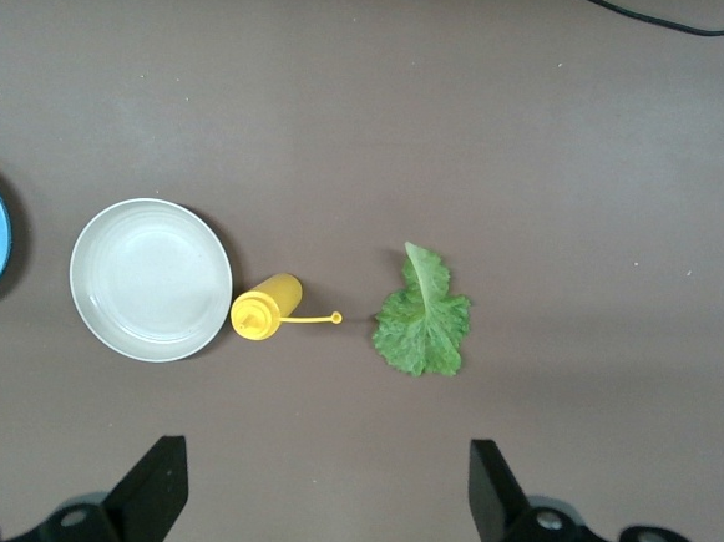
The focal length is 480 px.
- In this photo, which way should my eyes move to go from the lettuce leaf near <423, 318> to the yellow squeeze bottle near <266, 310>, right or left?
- Left.
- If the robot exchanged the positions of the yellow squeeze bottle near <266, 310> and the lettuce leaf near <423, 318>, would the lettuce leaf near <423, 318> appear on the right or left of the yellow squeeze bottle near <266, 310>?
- Left.
